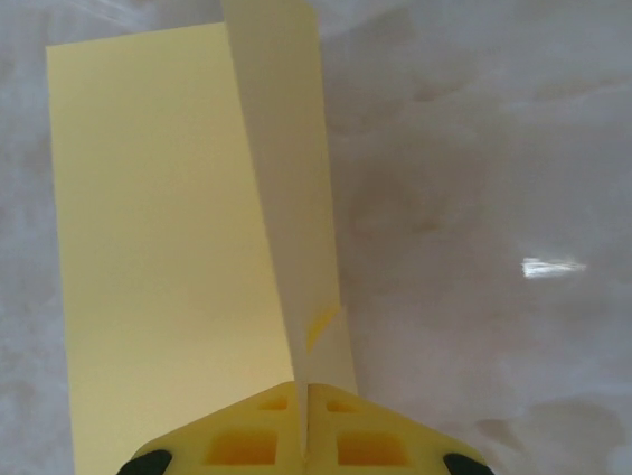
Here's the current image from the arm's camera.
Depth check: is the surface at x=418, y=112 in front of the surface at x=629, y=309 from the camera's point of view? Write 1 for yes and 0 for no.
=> 0
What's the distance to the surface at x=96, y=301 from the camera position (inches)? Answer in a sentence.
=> The distance between the lens and the surface at x=96, y=301 is 5.4 in.
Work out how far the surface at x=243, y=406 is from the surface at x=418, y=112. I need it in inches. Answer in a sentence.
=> A string stretched from the surface at x=243, y=406 to the surface at x=418, y=112 would measure 4.5 in.
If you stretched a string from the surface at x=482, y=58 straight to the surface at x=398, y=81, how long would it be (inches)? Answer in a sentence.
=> A straight line from the surface at x=482, y=58 to the surface at x=398, y=81 would be 1.1 in long.
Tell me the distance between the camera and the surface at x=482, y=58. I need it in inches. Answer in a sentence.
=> Along the camera's viewing axis, the surface at x=482, y=58 is 5.5 in out.
